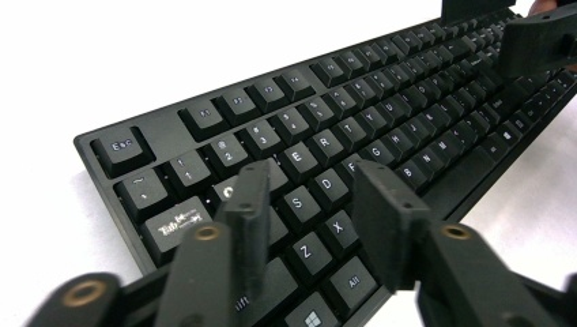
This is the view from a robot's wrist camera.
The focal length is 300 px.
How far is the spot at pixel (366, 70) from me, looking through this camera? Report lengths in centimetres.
19.1 centimetres.
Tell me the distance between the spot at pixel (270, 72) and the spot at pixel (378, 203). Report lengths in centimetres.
That's roughly 11.1 centimetres.
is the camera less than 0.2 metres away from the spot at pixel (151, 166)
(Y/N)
Y
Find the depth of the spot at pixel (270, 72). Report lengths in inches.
Maybe 6.4 inches.
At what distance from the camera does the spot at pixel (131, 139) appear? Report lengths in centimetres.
11.9 centimetres.
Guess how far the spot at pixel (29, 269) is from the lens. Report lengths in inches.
That's 4.2 inches.
